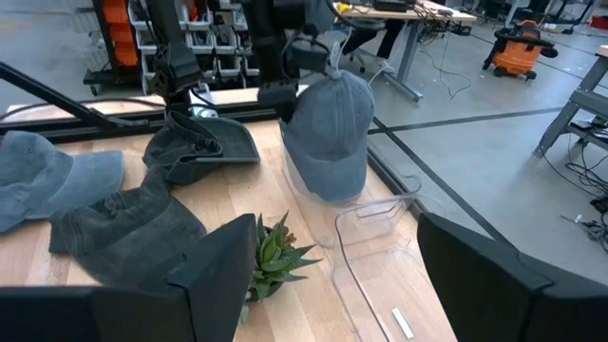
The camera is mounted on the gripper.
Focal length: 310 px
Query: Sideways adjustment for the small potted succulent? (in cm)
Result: 4.1 cm to the left
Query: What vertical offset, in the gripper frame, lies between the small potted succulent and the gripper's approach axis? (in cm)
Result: 16.7 cm down
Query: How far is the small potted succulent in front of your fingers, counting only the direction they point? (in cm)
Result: 20.5 cm
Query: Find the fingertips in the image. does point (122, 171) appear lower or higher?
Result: higher
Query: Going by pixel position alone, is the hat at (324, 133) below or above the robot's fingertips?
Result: above
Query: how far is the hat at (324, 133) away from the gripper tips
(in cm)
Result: 33.6 cm
